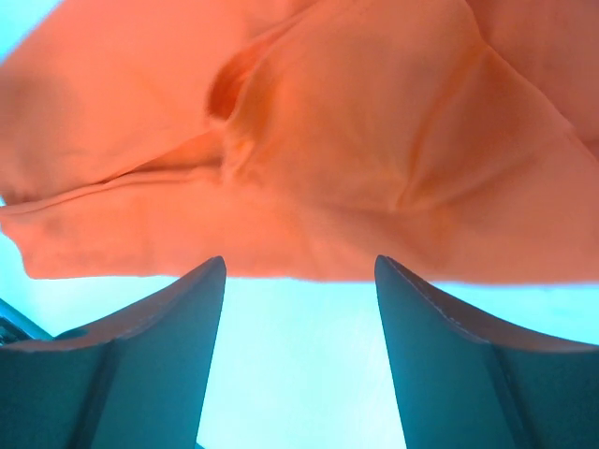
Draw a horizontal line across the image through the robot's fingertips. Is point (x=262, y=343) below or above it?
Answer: below
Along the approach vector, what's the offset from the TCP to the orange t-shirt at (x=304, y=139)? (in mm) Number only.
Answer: 90
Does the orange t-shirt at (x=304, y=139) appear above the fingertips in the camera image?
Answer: yes
